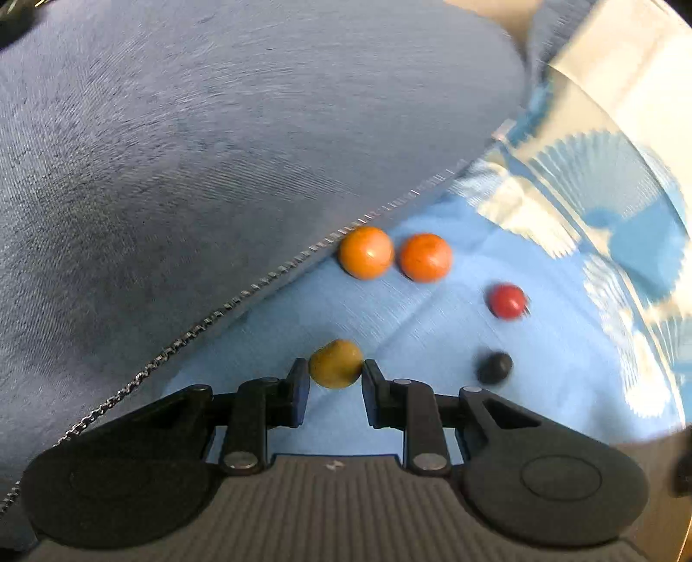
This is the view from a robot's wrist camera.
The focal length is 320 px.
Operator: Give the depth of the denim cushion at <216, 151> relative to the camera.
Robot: ~0.092 metres
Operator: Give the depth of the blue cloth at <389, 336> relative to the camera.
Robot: ~0.229 metres
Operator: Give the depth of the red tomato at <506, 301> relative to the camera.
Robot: ~0.243 metres
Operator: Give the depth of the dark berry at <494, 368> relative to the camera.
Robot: ~0.215 metres
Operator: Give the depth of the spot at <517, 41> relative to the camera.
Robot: ~0.263 metres
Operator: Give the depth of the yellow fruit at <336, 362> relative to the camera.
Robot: ~0.144 metres
